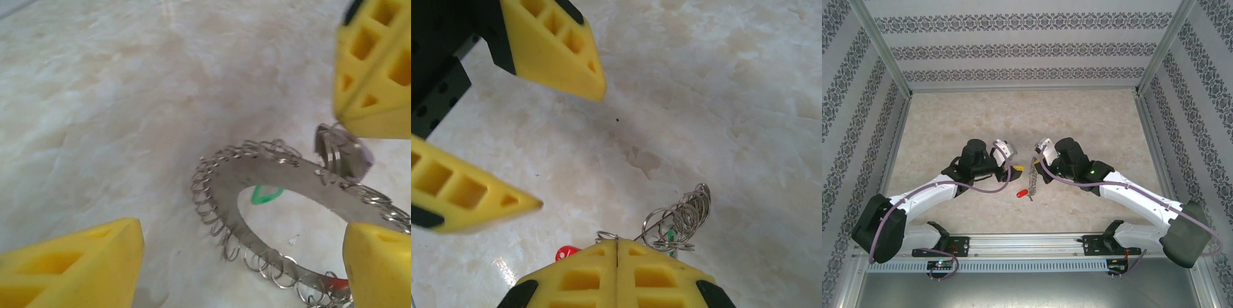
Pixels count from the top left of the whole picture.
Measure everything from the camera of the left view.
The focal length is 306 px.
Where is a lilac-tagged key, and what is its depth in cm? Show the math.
Location: (343, 155)
Opposite edges: (315, 134), (366, 172)
Apparent size = sqrt((366 - 315)^2 + (172 - 134)^2) = 64 px
True size ≈ 2.6 cm
Distance from the camera = focal length * true size / apparent size = 306 * 2.6 / 64 = 12.4 cm
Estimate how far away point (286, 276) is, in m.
0.233
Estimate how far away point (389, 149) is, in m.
0.317
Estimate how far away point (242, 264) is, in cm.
23.9
